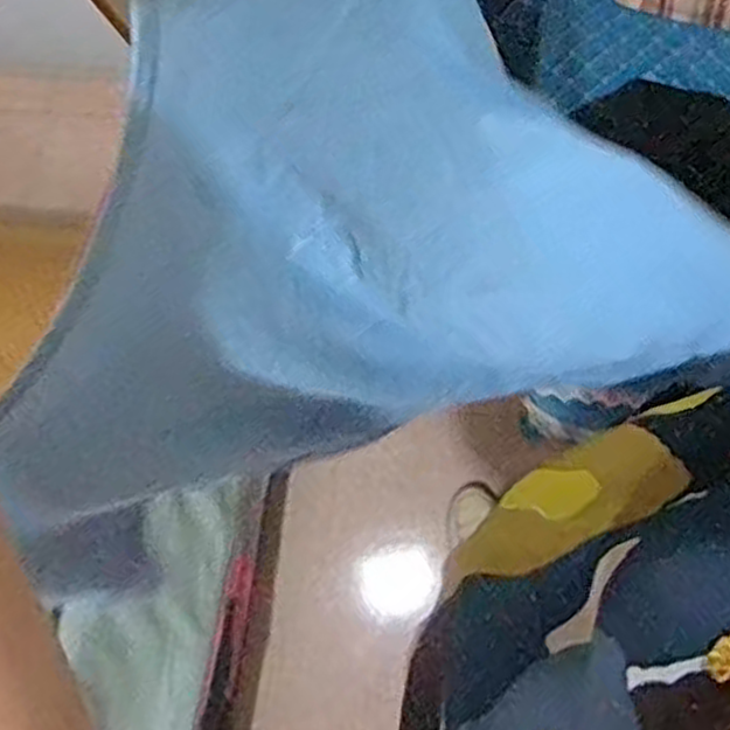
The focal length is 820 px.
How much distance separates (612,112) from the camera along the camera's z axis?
1.059 meters

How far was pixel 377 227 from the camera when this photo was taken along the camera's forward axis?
457mm

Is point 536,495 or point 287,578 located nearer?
point 536,495

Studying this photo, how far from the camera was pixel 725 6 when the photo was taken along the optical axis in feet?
3.317

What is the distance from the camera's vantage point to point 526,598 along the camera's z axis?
0.355 m

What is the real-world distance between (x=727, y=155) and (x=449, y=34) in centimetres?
70.2

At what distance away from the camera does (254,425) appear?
0.487 metres

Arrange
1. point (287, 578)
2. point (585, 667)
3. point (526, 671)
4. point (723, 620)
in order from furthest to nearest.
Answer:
point (287, 578), point (526, 671), point (585, 667), point (723, 620)

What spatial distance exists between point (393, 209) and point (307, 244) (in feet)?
0.221

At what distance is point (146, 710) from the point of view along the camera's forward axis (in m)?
1.119

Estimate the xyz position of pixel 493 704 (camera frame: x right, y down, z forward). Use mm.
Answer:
(48, 117, 317)

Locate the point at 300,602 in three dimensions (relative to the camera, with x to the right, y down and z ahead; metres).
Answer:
(-0.092, 0.366, 1.463)

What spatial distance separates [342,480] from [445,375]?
0.958 meters

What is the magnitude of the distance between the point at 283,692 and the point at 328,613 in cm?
12.4

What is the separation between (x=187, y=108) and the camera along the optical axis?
33.4 cm

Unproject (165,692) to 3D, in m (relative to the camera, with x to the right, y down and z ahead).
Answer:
(-0.229, 0.379, 1.143)

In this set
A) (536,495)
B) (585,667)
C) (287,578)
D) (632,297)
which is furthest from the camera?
(287,578)

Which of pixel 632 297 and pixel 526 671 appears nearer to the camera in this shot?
pixel 526 671

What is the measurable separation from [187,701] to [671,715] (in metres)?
1.032

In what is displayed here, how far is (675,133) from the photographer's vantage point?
1.033 m

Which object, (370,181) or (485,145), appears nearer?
(370,181)

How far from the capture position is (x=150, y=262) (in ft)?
1.215

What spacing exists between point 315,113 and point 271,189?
4.5cm
